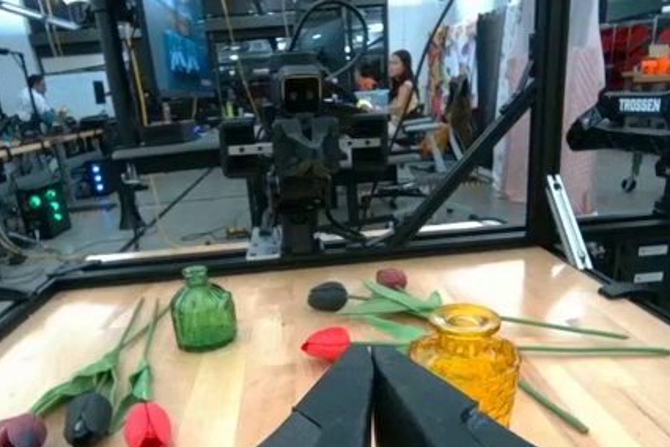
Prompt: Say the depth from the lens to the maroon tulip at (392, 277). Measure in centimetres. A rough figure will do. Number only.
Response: 63

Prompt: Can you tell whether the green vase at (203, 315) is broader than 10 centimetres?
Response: No

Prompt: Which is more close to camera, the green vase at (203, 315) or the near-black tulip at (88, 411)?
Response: near-black tulip

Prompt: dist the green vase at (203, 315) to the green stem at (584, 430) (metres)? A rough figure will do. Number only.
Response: 0.36

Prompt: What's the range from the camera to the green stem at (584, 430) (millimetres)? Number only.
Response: 368

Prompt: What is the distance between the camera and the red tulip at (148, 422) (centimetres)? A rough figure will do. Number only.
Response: 38

